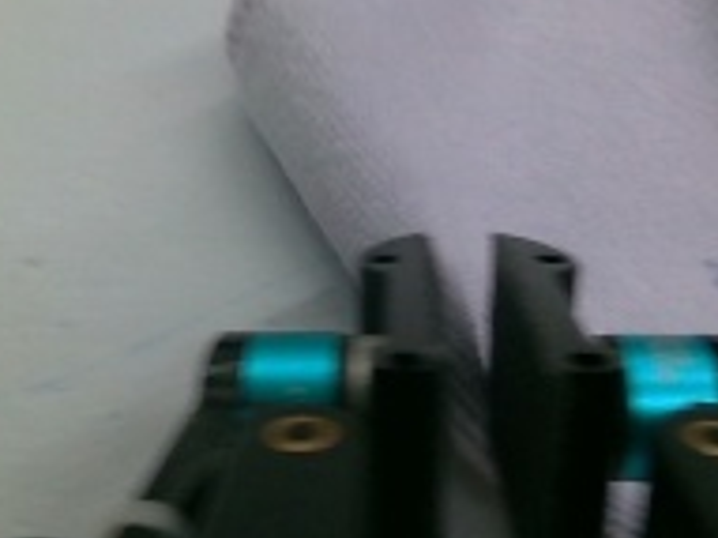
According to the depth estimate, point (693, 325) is 0.106 m from the camera.
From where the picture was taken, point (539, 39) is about 0.137 m away.
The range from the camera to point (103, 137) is 0.128 m.
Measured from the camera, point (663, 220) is 0.119 m away.
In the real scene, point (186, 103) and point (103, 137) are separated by 0.014 m, point to point.
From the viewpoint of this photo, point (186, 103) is 0.133 m away.
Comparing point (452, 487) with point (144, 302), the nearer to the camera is point (452, 487).
